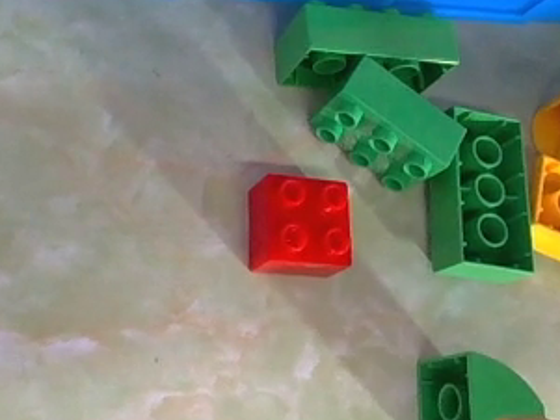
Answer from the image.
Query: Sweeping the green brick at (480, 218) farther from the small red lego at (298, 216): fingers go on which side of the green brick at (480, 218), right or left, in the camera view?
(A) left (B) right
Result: (A) left
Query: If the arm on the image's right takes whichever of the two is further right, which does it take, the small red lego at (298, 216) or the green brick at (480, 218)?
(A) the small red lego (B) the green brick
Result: (B) the green brick
